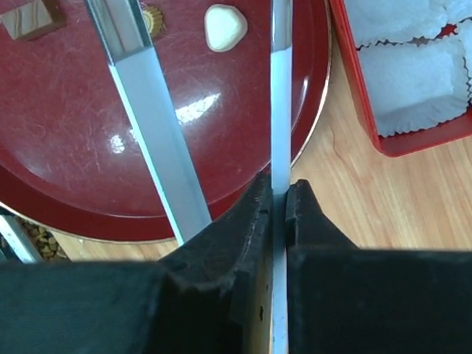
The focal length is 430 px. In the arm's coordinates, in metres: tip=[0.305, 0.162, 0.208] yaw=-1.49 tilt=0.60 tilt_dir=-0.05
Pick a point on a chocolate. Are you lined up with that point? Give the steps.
Chocolate: at (225, 28)
Spot straight below the gripper: (274, 96)
Error right in the image ≈ -0.031 m
Error up in the image ≈ 0.047 m
Image right, in the arm's axes = (cos(yaw), sin(yaw)) = (cos(-1.49), sin(-1.49)) = (0.081, -0.997)
Image up, in the arm's axes = (-sin(yaw), cos(yaw)) = (0.997, 0.081)
Move = error right · image right + error up · image up = -0.031 · (0.081, -0.997) + 0.047 · (0.997, 0.081) = (0.044, 0.035) m
Goal = tip + move = (0.305, 0.162) + (0.044, 0.035) = (0.349, 0.197) m
Distance to move = √(0.044² + 0.035²) = 0.056 m
Lined up (within 0.02 m)? 0.056 ≥ 0.02, so no
